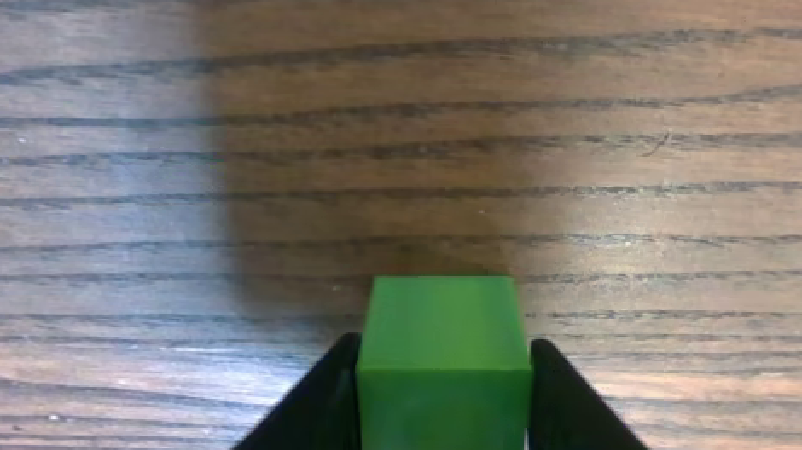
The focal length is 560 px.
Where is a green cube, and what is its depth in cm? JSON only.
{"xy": [442, 375], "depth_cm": 8.2}
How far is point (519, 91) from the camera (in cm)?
9.8
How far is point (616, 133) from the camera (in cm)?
10.1
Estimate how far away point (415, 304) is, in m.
0.096
